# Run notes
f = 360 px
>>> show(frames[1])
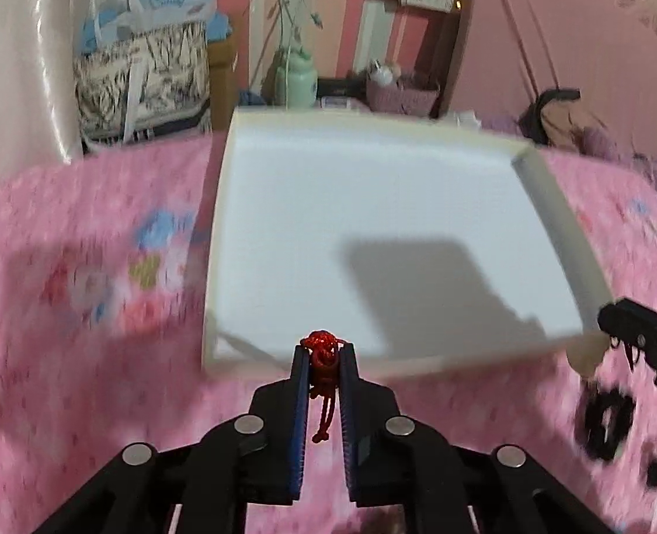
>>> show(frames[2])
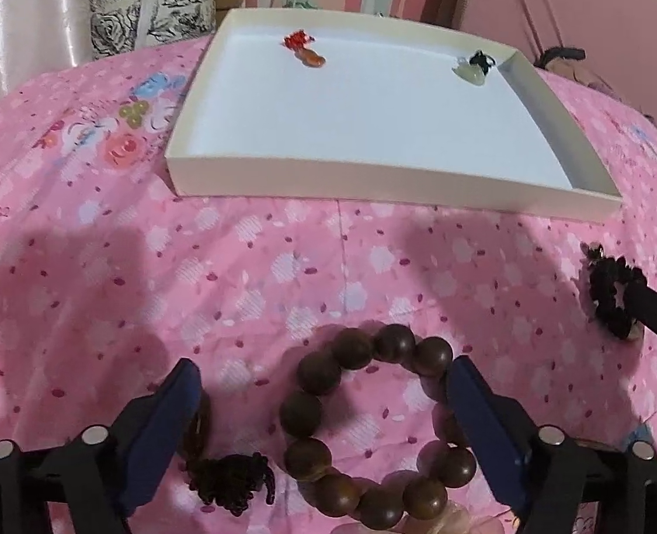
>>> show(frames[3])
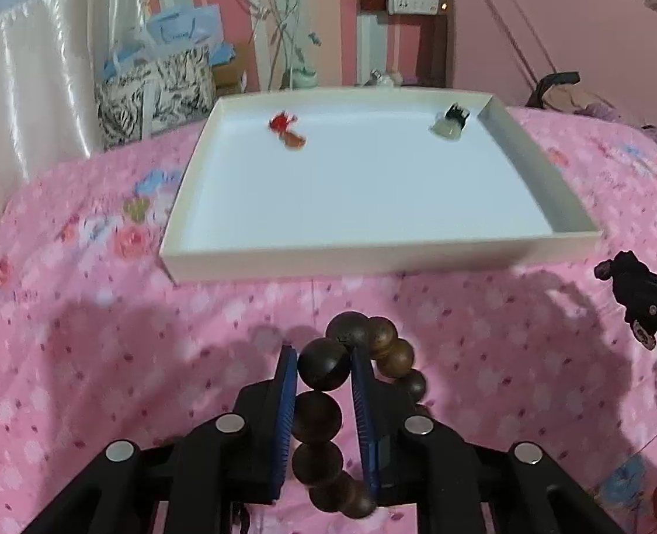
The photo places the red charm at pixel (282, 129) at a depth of 366 millimeters.
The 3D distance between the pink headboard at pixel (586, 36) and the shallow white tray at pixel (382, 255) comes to 1227 millimeters.
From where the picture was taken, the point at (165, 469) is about 62 millimeters away.
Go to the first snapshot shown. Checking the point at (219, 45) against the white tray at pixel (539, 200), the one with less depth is the white tray at pixel (539, 200).
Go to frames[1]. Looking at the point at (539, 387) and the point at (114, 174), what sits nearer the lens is the point at (539, 387).
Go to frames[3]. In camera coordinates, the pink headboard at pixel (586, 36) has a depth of 768 millimeters.
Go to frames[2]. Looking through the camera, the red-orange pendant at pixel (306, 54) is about 295 millimeters away.
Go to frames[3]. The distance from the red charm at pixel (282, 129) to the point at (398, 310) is 242 millimeters.
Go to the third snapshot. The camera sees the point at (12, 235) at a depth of 279 millimeters.
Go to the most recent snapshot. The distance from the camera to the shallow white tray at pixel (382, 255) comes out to 231 millimeters.
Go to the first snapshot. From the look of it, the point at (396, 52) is 887 millimeters from the camera.
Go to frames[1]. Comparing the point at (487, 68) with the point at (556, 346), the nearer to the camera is the point at (556, 346).
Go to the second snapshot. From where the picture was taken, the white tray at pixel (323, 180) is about 199 millimeters away.
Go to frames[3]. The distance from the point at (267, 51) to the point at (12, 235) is 846 millimeters.
